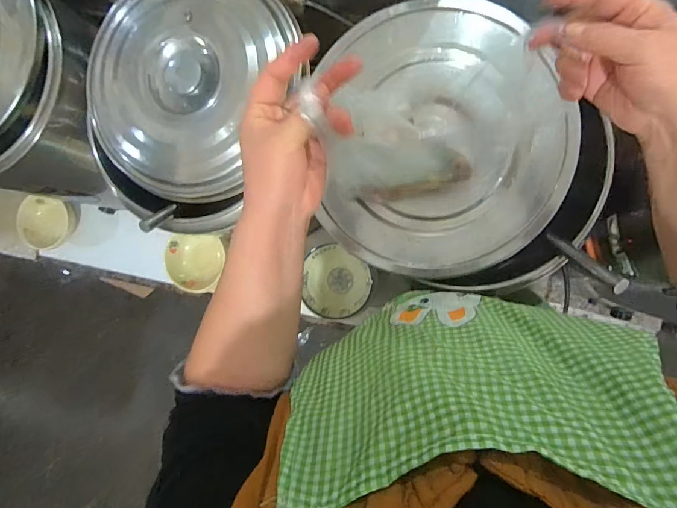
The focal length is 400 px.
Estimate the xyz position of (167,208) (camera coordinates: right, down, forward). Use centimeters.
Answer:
(-27.2, -7.3, 64.3)

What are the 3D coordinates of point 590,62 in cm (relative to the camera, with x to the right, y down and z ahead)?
(22.2, -16.9, 35.3)

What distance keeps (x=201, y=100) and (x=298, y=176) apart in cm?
38.7

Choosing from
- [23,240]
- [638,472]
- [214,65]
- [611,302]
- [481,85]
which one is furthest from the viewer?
[23,240]

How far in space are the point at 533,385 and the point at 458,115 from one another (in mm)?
401

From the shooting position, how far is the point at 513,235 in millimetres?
539

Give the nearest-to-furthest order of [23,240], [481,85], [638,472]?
1. [638,472]
2. [481,85]
3. [23,240]

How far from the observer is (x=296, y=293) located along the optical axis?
373mm

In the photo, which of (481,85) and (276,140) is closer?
(276,140)

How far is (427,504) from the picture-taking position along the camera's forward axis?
0.658 ft

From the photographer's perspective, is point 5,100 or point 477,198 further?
point 5,100

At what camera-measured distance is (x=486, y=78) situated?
0.54 m

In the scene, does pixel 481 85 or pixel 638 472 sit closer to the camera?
pixel 638 472

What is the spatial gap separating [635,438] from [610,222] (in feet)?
1.49

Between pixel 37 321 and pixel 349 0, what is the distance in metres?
1.61

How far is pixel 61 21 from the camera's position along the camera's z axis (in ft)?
2.16

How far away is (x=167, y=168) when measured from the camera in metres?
0.72

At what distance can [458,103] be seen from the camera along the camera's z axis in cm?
54.6

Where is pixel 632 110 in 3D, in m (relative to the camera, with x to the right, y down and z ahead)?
(0.244, -0.119, 0.330)

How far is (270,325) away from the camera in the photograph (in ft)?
1.18

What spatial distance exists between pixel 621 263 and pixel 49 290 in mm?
1766

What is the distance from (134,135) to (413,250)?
456mm

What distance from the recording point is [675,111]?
11.85 inches
